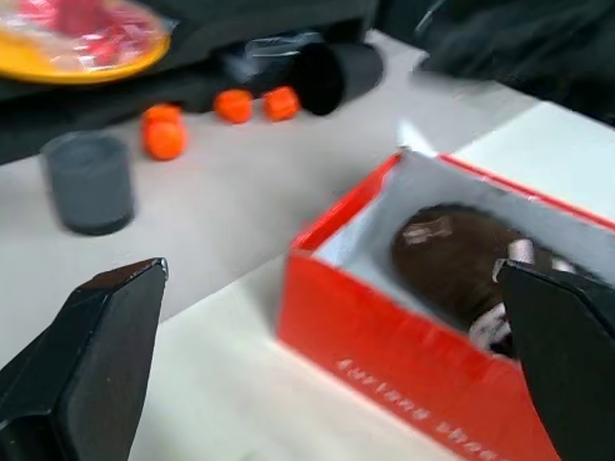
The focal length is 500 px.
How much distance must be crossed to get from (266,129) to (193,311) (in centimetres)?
26.6

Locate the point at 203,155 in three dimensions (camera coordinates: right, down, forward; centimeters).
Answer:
(-10.0, -7.2, 47.2)

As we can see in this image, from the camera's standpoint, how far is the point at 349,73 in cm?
53.6

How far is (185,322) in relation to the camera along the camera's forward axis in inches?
12.25

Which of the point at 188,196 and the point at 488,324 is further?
the point at 188,196

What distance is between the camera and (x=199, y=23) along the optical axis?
1.599 ft

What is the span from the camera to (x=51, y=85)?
16.24 inches

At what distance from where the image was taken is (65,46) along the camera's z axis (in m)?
0.410

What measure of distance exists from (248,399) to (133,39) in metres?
0.334

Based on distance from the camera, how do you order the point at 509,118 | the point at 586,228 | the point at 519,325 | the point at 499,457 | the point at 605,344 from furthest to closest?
the point at 509,118, the point at 586,228, the point at 499,457, the point at 519,325, the point at 605,344

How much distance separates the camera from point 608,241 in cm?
31.8

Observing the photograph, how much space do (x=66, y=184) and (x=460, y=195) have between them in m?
0.273

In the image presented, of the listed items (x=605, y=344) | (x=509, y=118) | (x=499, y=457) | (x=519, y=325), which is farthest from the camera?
(x=509, y=118)

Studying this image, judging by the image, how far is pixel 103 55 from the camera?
416 mm

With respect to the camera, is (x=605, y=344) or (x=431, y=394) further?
(x=431, y=394)

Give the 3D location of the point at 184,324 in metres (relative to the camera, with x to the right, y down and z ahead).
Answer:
(-0.079, 0.060, 0.310)

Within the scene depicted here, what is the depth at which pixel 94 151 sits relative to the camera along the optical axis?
36.3cm

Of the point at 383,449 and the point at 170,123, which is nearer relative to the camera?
the point at 383,449

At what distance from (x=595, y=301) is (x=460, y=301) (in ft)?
0.808

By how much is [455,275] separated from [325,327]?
0.097 meters

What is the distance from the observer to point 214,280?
1.134ft

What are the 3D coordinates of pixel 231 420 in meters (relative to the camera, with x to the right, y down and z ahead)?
(-0.042, 0.105, 0.264)
